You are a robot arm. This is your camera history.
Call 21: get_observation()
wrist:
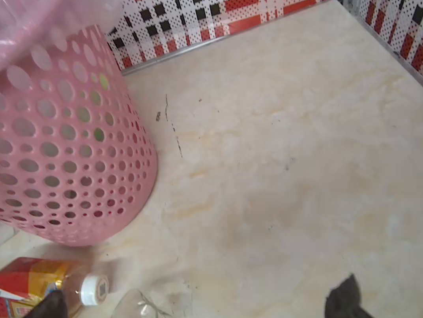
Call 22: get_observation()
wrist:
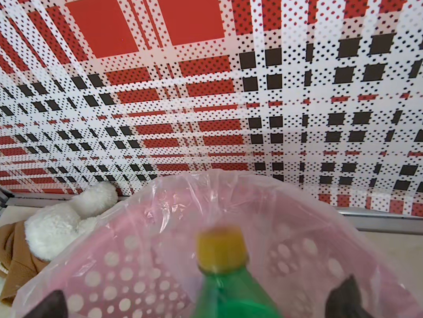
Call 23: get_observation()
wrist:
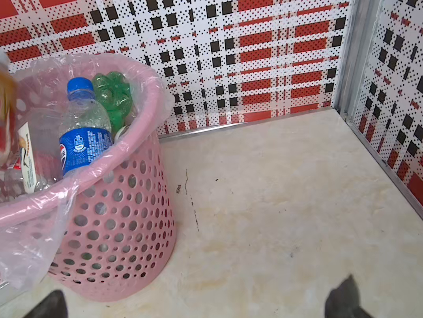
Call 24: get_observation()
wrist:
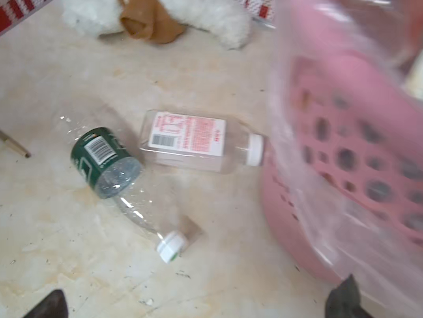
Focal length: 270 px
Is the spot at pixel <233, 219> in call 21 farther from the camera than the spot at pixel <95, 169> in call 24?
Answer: yes
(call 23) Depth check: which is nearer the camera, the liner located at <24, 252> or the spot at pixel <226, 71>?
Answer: the liner located at <24, 252>
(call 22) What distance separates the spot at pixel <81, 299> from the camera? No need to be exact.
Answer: 21 centimetres
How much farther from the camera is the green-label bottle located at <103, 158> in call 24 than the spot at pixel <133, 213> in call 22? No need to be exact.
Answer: 7 centimetres
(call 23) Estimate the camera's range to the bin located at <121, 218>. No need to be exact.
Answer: 28 centimetres
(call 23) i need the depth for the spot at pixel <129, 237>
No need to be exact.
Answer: 30 centimetres
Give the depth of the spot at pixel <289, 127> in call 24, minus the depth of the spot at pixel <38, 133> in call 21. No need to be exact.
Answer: -3 centimetres
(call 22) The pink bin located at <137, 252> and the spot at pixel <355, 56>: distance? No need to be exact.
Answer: 30 centimetres
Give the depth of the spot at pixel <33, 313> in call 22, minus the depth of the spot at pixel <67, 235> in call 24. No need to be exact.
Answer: -24 centimetres
